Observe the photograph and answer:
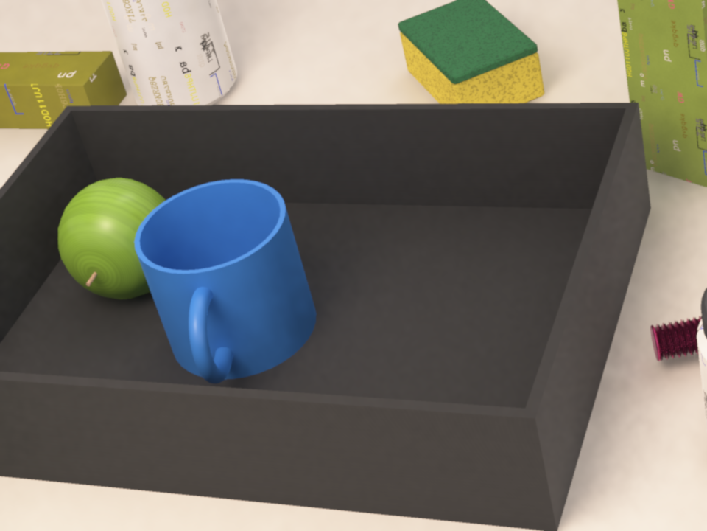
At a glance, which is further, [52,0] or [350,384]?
[52,0]

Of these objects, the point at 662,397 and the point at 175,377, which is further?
the point at 175,377

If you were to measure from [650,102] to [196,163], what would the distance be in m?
0.296

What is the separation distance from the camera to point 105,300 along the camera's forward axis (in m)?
0.965

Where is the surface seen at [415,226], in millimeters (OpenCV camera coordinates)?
(39, -24, 958)

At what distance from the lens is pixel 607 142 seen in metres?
0.900

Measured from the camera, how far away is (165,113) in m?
0.993

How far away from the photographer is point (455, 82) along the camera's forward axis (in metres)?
1.019

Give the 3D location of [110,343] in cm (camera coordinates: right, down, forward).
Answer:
(-14.6, 4.7, 92.9)

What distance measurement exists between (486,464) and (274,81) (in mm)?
494

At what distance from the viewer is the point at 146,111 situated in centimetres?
99.8

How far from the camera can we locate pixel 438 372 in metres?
0.845

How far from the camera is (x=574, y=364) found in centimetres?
76.2

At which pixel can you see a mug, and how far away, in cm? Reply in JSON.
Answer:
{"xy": [232, 296], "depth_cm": 84.4}

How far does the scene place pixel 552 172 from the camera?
3.037ft

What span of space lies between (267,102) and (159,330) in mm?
256

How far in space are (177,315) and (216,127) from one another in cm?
17.3

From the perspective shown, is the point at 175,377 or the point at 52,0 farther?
the point at 52,0
